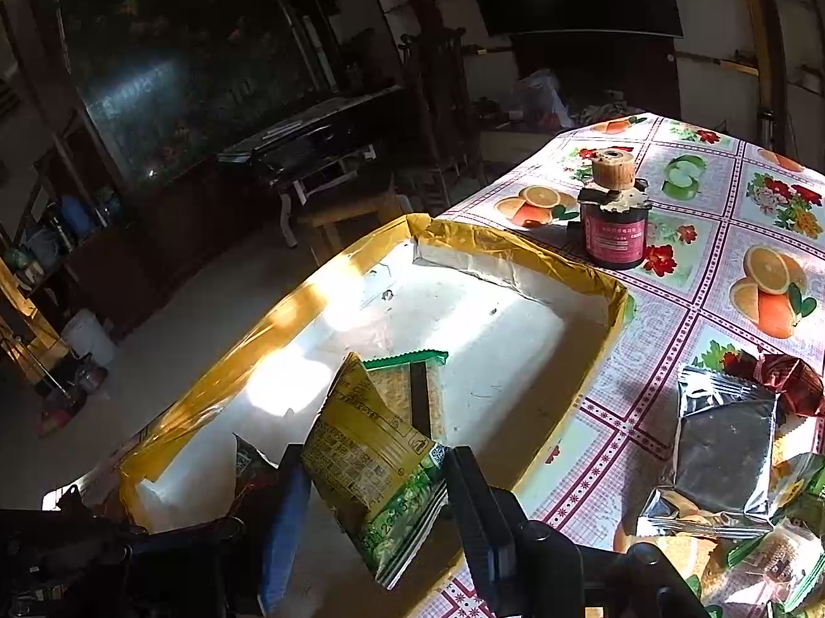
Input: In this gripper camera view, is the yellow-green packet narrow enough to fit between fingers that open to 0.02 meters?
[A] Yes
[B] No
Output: [B] No
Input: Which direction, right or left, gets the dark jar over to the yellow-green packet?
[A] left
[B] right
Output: [A] left
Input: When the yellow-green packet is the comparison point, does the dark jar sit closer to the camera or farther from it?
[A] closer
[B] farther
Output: [B] farther
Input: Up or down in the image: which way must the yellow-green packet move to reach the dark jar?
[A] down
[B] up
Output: [B] up
